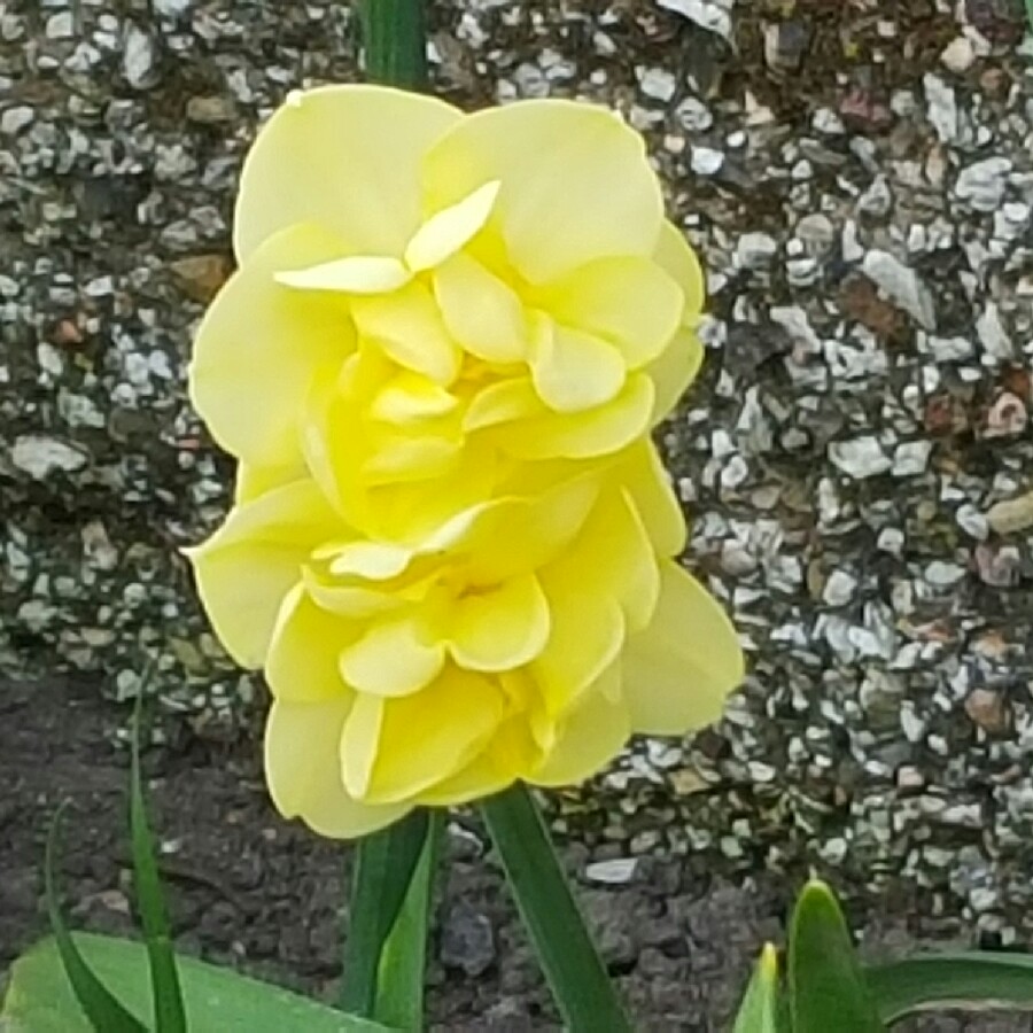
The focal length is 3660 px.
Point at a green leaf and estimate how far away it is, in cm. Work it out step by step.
Position in the image: (378, 903)
Opposite edges: (350, 1011), (412, 812)
Size in pixels = √((412 − 350)² + (1011 − 812)²) = 208 px
True size ≈ 3.4 cm
Distance from the camera = focal length × true size / size in pixels = 3660 × 3.4 / 208 = 59.8 cm
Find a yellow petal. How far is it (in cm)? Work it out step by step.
Position in the image: (268, 352)
Opposite edges: (238, 456), (304, 226)
Size in pixels = √((304 − 238)² + (456 − 226)²) = 239 px
True size ≈ 3.1 cm
Distance from the camera = focal length × true size / size in pixels = 3660 × 3.1 / 239 = 47.5 cm
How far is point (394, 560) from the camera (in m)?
0.459
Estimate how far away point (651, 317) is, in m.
0.467
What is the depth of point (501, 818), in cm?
52.0
